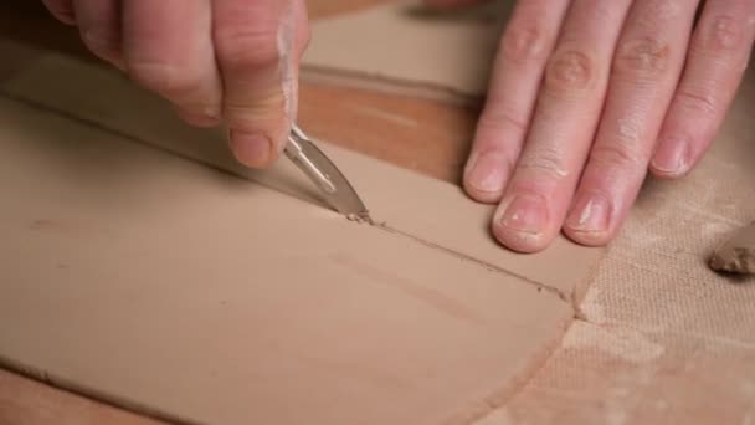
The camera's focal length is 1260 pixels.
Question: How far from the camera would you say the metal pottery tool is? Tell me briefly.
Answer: The metal pottery tool sits about 0.295 m away.

